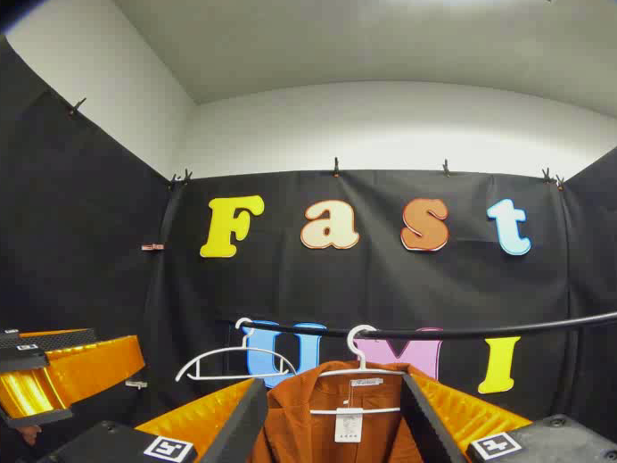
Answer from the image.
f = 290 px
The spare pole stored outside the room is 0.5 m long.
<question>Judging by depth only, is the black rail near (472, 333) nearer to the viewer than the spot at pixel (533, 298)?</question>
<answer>Yes</answer>
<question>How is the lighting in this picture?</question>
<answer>The room is brightly lit from above, with the upper wall looking almost washed out.</answer>
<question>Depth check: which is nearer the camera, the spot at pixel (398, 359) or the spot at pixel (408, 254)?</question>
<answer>spot at pixel (398, 359)</answer>
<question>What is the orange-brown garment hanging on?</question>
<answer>A white hanger</answer>
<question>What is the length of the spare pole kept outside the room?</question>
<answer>The spare pole is 0.5 m long.</answer>
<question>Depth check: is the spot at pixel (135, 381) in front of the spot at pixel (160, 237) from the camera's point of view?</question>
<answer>Yes</answer>
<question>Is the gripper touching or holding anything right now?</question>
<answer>The gripper's jaws appear to be at the orange-brown garment on the hanger, though it's hard to tell whether they are gripping it.</answer>
